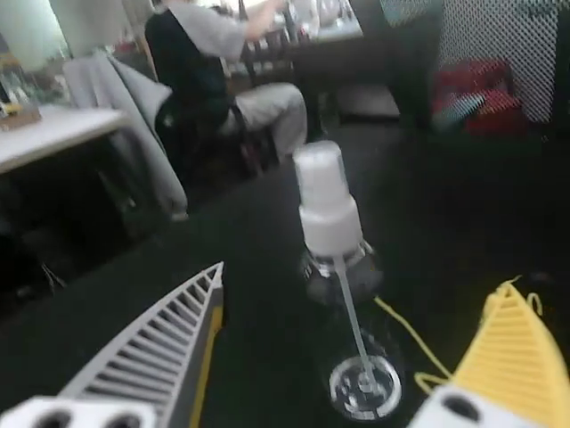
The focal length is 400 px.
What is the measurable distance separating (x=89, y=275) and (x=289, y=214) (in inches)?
8.29

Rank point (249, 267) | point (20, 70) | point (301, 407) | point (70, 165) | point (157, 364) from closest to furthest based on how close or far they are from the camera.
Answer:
point (157, 364)
point (301, 407)
point (249, 267)
point (70, 165)
point (20, 70)

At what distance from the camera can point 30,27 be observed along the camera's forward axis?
2.284 meters

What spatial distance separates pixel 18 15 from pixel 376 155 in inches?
99.59

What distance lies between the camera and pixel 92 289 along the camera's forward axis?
385 mm

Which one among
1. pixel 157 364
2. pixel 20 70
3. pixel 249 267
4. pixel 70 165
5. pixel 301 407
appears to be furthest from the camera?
pixel 20 70

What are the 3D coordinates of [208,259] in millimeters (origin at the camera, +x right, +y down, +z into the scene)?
(-62, 48, 379)

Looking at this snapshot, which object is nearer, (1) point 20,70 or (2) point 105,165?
(2) point 105,165

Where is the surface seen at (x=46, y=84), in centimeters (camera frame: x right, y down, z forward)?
(-132.1, -72.1, 235.6)

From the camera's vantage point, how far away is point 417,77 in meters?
0.482

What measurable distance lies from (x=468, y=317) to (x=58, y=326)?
0.319 m

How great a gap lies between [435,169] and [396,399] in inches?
10.76

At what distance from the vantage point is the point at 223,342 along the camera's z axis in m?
0.280

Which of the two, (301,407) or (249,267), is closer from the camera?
(301,407)

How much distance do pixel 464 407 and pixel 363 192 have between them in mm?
356

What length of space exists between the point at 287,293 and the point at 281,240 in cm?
7.7

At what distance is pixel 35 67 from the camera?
7.602ft

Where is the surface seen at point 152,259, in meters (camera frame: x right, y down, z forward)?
(-0.123, 0.051, 0.408)

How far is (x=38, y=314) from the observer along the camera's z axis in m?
0.370

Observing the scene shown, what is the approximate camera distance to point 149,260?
405 millimetres

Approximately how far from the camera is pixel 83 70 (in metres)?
1.473

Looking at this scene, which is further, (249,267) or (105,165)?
(105,165)

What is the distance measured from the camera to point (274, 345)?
26.5 centimetres
